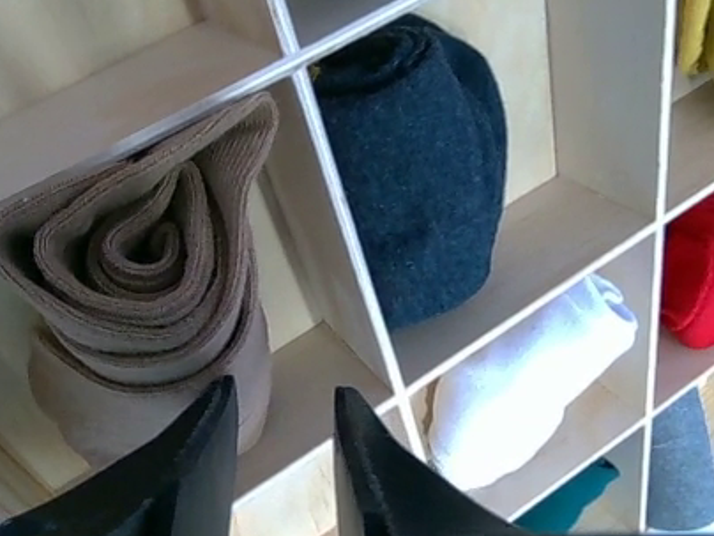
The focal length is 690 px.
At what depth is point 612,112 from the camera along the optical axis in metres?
0.23

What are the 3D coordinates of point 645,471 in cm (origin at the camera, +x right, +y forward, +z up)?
(13.8, 33.3, -9.8)

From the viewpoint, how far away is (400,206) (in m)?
0.18

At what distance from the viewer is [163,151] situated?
5.35 inches

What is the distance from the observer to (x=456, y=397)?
10.25 inches

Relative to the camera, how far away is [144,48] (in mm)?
170

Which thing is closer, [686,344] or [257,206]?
[257,206]

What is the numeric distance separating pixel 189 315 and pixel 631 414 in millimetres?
230

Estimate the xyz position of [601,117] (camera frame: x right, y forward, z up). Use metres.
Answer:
(0.080, 0.235, 0.049)

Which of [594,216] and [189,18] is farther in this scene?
[594,216]

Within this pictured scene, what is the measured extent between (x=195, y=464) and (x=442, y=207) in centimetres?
10.5

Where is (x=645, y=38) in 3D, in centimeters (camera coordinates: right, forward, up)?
(8.2, 20.5, 6.5)

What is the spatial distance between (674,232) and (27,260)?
0.25 m

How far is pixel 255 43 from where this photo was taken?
152mm

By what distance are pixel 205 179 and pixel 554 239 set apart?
138mm

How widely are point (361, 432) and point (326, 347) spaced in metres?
0.12

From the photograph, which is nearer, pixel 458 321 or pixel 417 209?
pixel 417 209

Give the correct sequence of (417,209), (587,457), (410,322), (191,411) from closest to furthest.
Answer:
(191,411) → (417,209) → (410,322) → (587,457)

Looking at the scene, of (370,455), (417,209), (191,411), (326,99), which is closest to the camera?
(370,455)

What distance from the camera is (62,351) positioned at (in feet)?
0.51

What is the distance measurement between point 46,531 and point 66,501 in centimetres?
1.3

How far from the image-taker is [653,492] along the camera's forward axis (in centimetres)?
35.5

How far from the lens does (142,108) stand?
0.466ft
